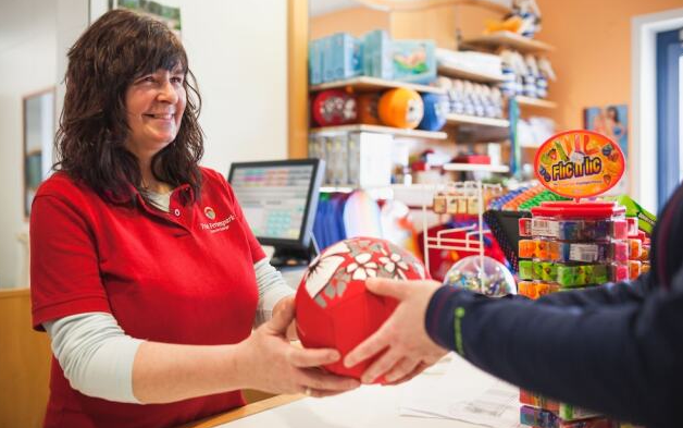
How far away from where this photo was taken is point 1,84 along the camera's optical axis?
5.76m

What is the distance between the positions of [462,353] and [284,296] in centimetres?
82

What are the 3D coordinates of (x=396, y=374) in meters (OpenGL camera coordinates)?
(0.09, -0.27, -1.04)

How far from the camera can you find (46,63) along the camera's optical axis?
5081 mm

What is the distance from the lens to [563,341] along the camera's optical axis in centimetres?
70

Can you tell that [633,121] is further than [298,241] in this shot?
Yes

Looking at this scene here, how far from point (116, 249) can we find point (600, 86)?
5.11 metres

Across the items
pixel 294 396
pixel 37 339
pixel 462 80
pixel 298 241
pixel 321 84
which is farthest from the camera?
pixel 462 80

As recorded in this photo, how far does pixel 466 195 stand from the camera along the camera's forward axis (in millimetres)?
2300

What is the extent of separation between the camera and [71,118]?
1376mm

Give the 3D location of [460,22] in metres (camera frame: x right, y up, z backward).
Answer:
(1.05, 1.68, -5.33)

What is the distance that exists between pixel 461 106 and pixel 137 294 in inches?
146

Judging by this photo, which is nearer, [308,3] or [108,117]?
[108,117]

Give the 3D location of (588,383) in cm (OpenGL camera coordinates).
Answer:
(28, -19, -68)

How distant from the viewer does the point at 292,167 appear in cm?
282

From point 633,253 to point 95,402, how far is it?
4.06ft

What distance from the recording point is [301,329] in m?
1.11

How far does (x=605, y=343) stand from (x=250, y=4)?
3.37m

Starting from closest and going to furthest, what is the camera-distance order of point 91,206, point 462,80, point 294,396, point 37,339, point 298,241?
point 91,206
point 294,396
point 37,339
point 298,241
point 462,80

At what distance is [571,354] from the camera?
0.69 metres

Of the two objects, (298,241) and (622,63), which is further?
(622,63)

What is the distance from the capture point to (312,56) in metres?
3.91

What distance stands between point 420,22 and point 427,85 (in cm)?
101
